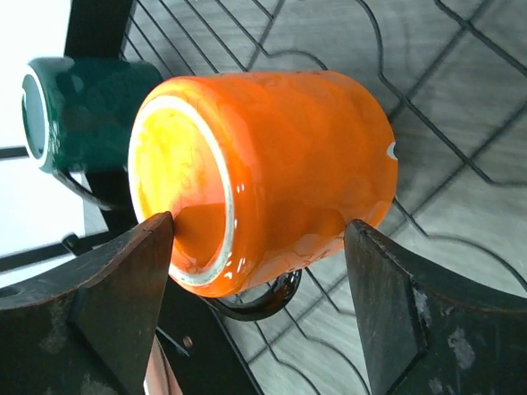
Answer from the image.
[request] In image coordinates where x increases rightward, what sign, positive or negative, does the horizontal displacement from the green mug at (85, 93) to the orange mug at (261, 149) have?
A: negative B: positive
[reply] B
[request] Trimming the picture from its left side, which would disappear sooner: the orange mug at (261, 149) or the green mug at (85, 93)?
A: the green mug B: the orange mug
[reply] A
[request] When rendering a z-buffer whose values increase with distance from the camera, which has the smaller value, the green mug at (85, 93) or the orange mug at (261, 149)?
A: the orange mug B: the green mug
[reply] A
